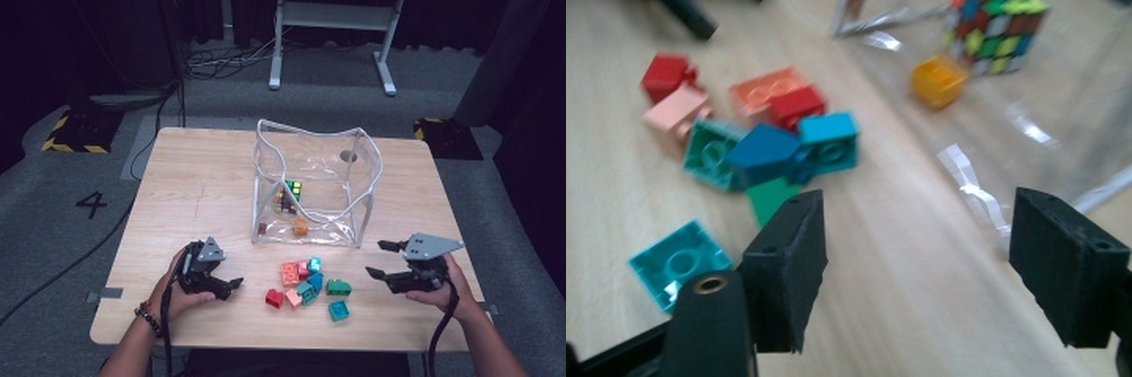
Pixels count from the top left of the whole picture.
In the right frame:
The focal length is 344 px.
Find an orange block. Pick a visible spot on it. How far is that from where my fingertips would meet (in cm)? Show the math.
Where the fingertips would meet: at (918, 208), depth ≈ 11.2 cm
Orange block: at (939, 80), depth ≈ 26.2 cm
Forward = object depth - fingertip depth = 26.2 - 11.2 = 15.0 cm
Right of the fingertips ≈ 2.8 cm
Down from the fingertips ≈ -8.9 cm
Distance = sqrt(forward^2 + right^2 + down^2) = sqrt(15.0^2 + 2.8^2 + (-8.9)^2) = 17.7 cm
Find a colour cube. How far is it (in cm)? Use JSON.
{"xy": [994, 27], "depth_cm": 25.9}
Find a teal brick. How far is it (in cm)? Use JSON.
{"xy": [680, 263], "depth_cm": 15.8}
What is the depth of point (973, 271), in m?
0.193
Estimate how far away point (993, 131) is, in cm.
26.3
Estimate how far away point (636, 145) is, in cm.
21.4
